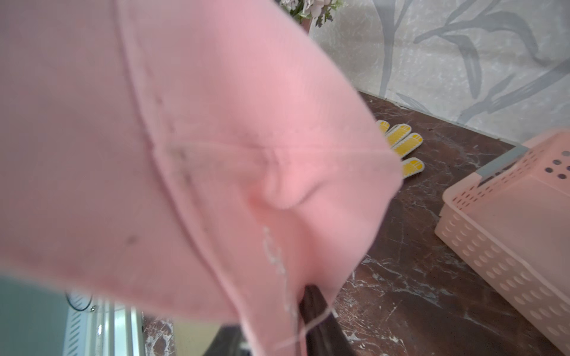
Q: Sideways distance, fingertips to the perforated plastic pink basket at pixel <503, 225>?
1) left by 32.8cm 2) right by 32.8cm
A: 2) right by 32.8cm
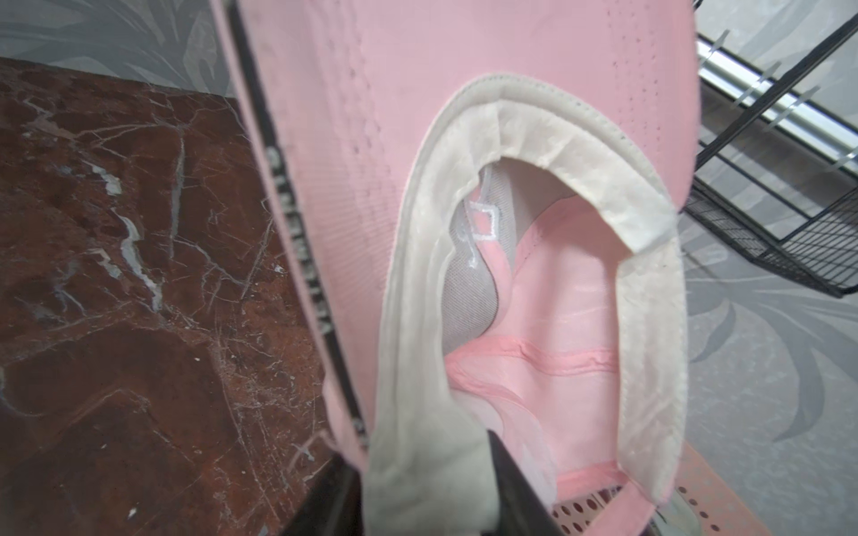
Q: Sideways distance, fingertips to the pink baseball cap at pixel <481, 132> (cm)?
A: right by 1.9cm
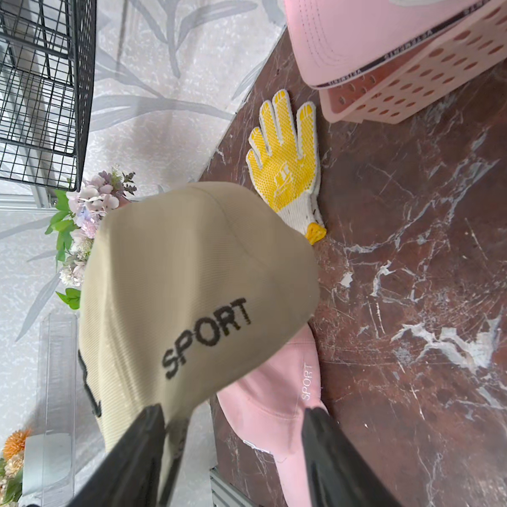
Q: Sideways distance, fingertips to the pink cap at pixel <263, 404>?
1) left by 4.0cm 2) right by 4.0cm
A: 2) right by 4.0cm
